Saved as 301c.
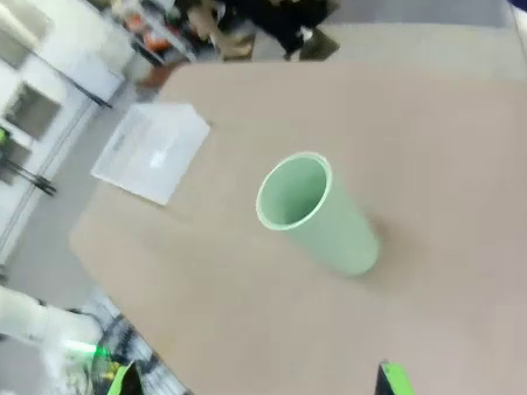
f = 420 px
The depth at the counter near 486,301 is 405 mm.
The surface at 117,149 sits 1023 mm from the camera.
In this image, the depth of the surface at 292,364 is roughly 505 mm.
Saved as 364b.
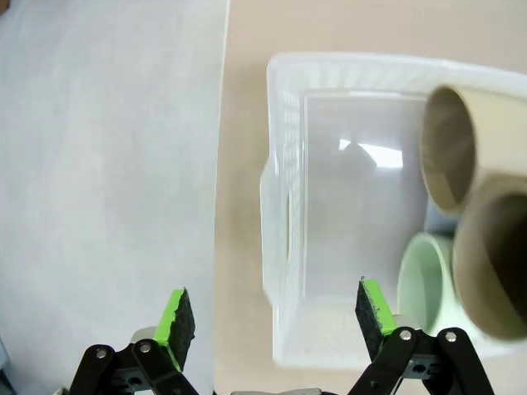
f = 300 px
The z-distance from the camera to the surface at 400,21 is 192 mm.
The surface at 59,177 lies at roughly 1357 mm from the camera.
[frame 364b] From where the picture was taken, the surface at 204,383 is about 1478 mm away.
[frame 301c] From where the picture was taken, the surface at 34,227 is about 3561 mm away.
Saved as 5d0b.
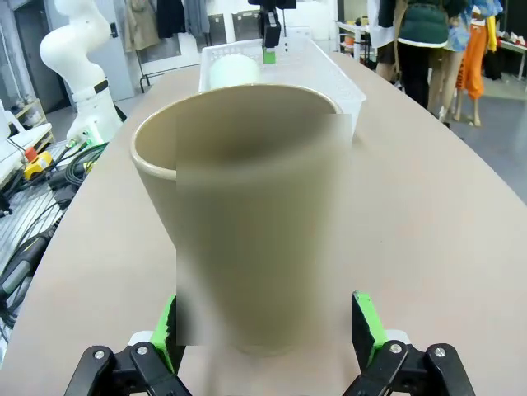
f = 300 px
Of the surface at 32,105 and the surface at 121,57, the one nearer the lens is the surface at 32,105.
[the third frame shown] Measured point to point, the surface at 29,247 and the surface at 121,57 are 3544 mm apart.
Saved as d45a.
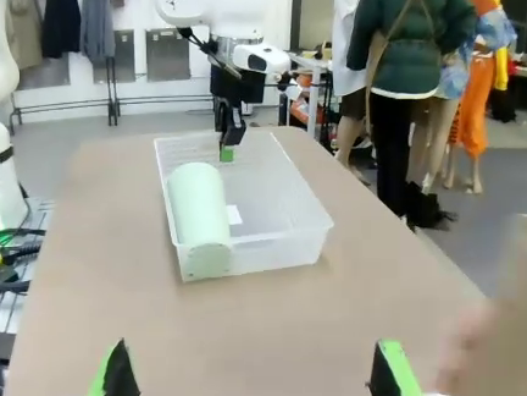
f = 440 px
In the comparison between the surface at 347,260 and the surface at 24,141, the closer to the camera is the surface at 347,260.
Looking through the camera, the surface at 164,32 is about 3758 mm away.
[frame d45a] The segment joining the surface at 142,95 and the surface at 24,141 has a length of 1171 mm.
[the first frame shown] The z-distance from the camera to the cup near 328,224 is 415 mm.
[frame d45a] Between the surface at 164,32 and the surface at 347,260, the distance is 3652 mm.
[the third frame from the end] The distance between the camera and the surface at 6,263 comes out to 1689 mm.
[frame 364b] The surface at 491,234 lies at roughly 147 mm from the camera.
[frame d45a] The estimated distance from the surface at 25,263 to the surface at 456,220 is 2326 mm.
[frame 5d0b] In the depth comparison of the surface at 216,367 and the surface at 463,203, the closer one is the surface at 216,367.
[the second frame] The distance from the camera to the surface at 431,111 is 187 mm.
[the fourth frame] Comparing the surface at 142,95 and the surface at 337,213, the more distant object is the surface at 142,95.
